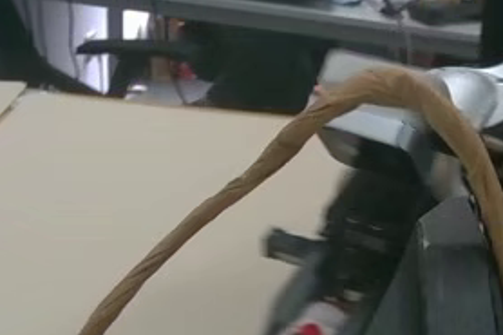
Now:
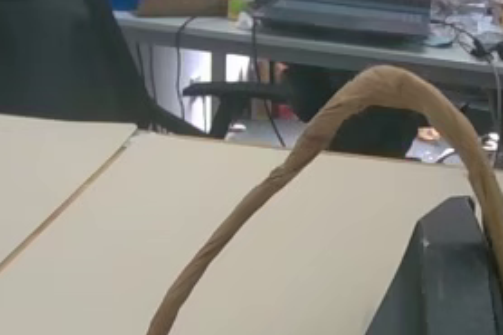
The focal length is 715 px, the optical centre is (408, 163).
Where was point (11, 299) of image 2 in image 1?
out of view
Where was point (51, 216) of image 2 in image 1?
out of view
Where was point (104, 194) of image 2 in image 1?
out of view
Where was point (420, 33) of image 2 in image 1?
out of view
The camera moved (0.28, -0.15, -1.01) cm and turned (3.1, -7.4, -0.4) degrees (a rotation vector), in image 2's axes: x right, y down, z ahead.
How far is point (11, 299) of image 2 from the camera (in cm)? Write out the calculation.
Match in image 1: out of view, so can't triangulate
Depth ≈ 46.2 cm
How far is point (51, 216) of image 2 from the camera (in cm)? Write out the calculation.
Match in image 1: out of view, so can't triangulate
Depth ≈ 57.4 cm
